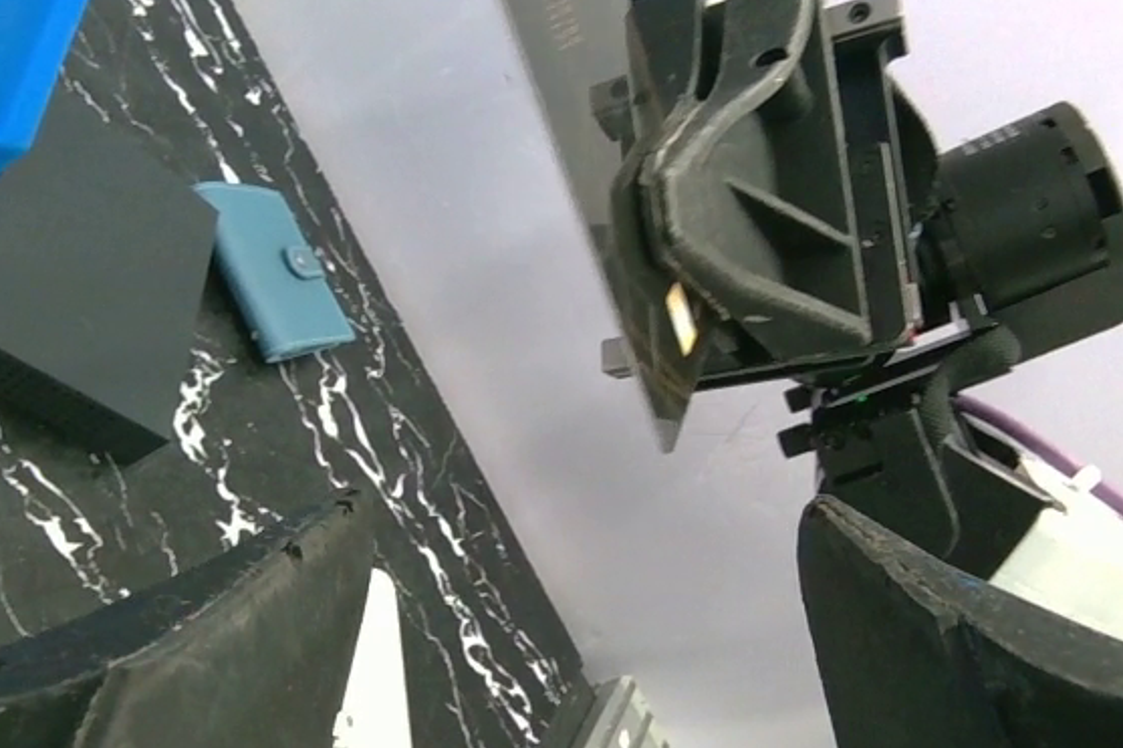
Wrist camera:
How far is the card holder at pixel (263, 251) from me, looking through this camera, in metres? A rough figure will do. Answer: 0.50 metres.
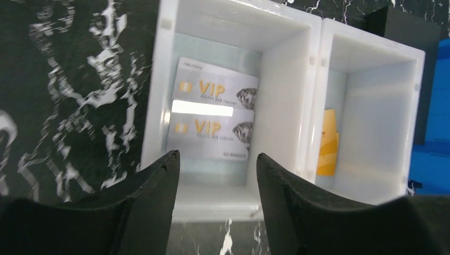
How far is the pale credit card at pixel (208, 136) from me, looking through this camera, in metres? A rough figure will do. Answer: 0.23 metres.
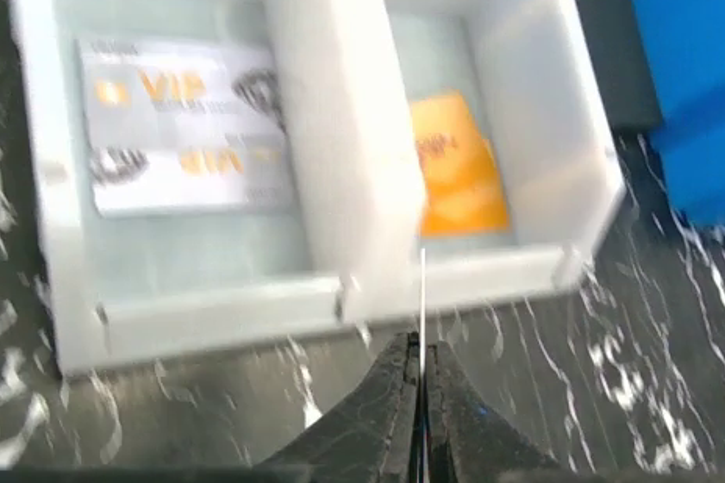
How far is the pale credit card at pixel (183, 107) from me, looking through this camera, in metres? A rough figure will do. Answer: 0.30 metres.
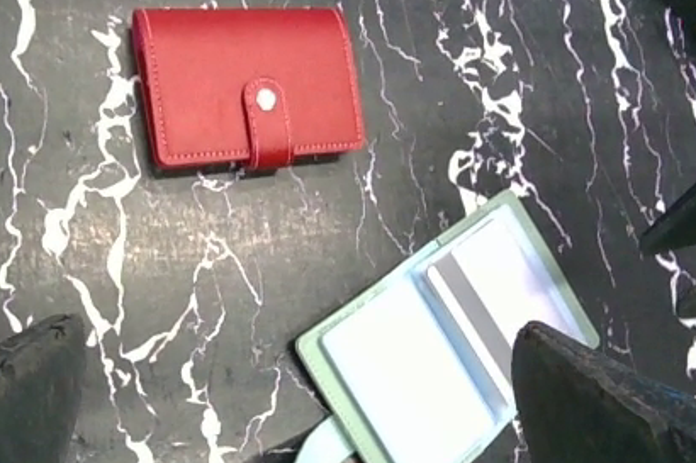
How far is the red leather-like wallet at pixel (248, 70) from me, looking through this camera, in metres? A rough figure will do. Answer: 0.35 metres.
